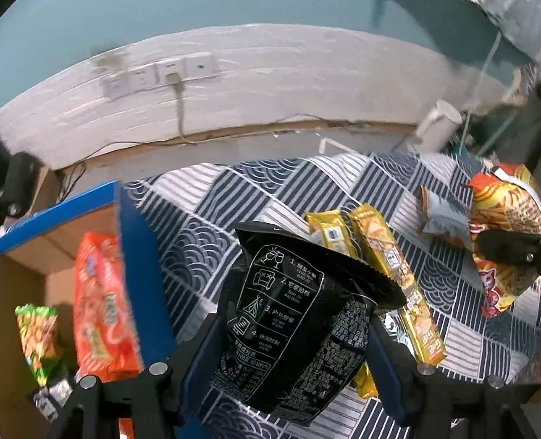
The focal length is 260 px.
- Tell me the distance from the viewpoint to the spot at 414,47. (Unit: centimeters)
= 62.3
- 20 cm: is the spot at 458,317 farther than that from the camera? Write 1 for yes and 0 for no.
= 1
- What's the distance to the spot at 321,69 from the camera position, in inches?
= 28.1
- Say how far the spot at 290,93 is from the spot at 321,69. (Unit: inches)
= 5.2
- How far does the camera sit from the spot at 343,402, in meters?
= 0.214
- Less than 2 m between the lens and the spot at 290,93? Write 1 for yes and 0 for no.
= 1
